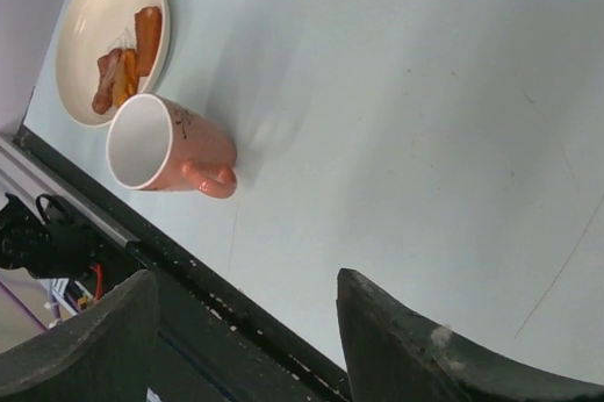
Is the breadth of the mug smaller than 4 inches? Return a boolean. -> true
I'd like the real length of the mug, please. Answer in inches. Round it. Just the number. -> 5
Could you estimate how far the mug is from the camera? Answer in inches. Round it. Just the number. -> 16
